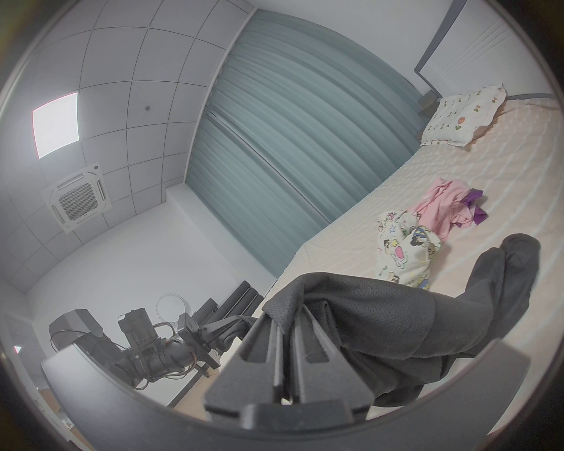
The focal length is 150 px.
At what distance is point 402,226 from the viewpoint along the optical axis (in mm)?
338

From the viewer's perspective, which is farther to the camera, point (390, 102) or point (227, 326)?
point (390, 102)

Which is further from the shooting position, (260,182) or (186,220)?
(186,220)

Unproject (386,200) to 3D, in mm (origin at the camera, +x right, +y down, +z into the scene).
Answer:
(632, -155, 796)

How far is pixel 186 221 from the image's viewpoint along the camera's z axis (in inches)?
105.44

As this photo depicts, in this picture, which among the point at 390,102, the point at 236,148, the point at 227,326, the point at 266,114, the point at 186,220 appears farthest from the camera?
the point at 186,220

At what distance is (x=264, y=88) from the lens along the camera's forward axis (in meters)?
1.42

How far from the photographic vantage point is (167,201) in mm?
2752

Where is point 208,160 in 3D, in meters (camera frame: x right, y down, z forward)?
(-1.247, -1.125, 2.333)

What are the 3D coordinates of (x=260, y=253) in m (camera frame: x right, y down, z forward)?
(-0.390, 0.502, 2.806)

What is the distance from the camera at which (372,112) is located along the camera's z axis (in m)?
1.11

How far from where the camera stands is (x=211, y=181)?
253.0cm

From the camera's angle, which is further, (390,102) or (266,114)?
(266,114)

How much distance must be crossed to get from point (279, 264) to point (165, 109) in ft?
9.85

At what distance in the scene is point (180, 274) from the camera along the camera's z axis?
227.6 centimetres

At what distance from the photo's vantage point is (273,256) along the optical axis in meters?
2.67

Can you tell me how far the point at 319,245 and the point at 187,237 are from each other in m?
2.59

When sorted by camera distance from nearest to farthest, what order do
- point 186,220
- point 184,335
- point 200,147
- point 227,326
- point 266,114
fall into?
point 184,335 → point 227,326 → point 266,114 → point 200,147 → point 186,220

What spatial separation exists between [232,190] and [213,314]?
1.99 meters

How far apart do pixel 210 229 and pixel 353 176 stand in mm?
2517

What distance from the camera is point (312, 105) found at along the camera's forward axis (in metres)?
1.32

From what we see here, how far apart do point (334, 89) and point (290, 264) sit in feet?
6.02

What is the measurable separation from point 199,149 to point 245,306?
2.84 metres
